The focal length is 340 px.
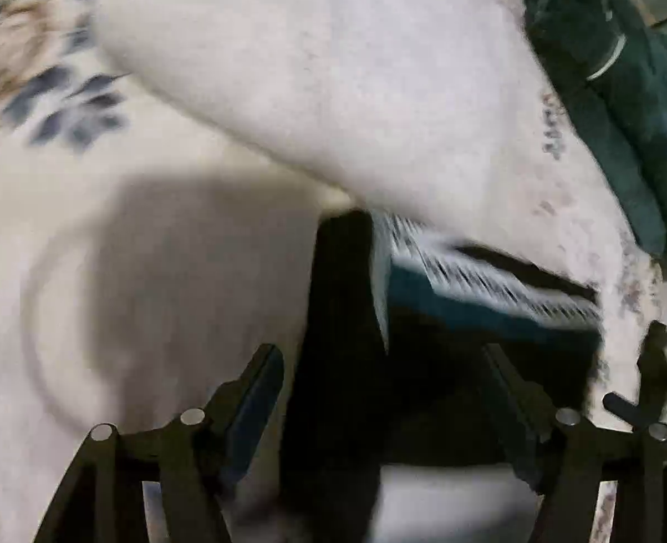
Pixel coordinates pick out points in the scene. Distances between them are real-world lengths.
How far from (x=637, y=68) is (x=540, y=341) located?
1.604 feet

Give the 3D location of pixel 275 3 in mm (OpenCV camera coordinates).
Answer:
(-32, -126, 123)

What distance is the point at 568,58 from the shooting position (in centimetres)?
31.8

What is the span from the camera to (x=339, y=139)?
0.472 ft

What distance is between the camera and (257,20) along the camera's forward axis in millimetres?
121

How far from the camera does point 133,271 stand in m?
0.117

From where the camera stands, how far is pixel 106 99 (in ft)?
0.374

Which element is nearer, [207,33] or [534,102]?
[207,33]

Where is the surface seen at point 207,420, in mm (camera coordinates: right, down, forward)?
(-32, 36, 74)

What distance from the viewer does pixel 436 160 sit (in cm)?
15.8

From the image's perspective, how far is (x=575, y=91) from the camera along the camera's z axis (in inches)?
13.38

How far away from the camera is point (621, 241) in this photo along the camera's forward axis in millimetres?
402

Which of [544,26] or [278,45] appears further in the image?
[544,26]

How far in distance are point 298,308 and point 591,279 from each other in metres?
0.358

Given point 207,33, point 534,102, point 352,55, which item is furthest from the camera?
point 534,102

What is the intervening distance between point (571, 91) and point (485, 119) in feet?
1.097

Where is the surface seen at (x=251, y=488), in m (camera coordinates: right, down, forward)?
(-0.038, 0.093, 0.122)

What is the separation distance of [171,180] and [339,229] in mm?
78

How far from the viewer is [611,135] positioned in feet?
1.161

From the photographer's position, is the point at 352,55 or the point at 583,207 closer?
the point at 352,55

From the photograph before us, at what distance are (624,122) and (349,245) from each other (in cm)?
51.1

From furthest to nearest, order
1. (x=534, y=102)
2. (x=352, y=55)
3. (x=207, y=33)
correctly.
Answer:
(x=534, y=102) > (x=352, y=55) > (x=207, y=33)

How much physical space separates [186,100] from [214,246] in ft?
0.222
